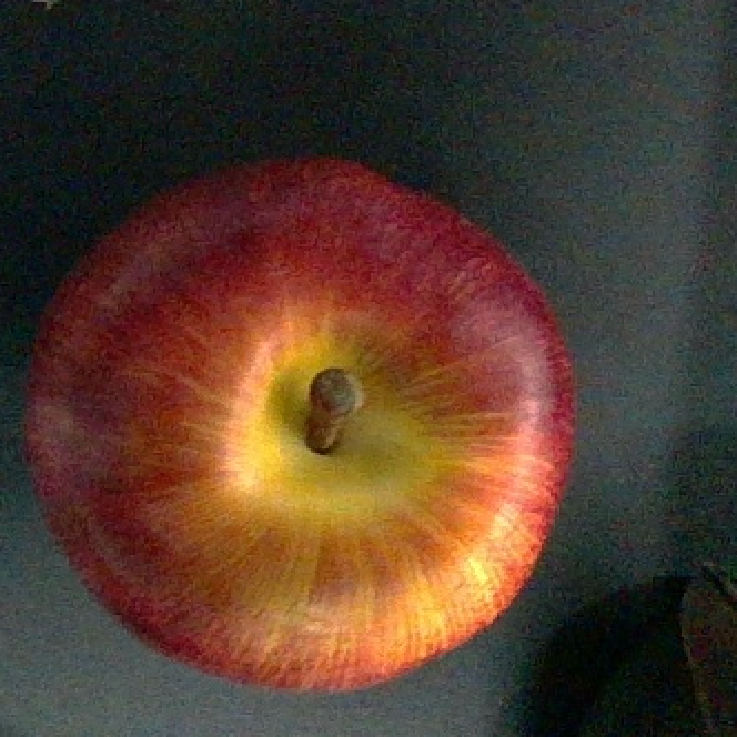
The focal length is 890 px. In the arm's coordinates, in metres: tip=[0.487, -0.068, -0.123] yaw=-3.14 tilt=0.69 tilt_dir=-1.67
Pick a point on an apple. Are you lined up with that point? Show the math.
Apple: at (303, 422)
Where the gripper would land if it went straight down: (306, 588)
Error right in the picture ≈ -0.001 m
Error up in the picture ≈ 0.020 m
Picture right, in the arm's axes = (cos(yaw), sin(yaw)) = (cos(-3.14), sin(-3.14)) = (-1.000, -0.002)
Picture up, in the arm's axes = (-sin(yaw), cos(yaw)) = (0.002, -1.000)
Move = error right × picture right + error up × picture up = -0.001 × (-1.000, -0.002) + 0.020 × (0.002, -1.000) = (0.001, -0.020) m
Goal = tip + move = (0.487, -0.068) + (0.001, -0.020) = (0.488, -0.088) m
Distance to move = √(0.001² + (-0.020)²) = 0.02002 m
Lined up (within 0.02 m)? 0.02002 ≥ 0.02, so no
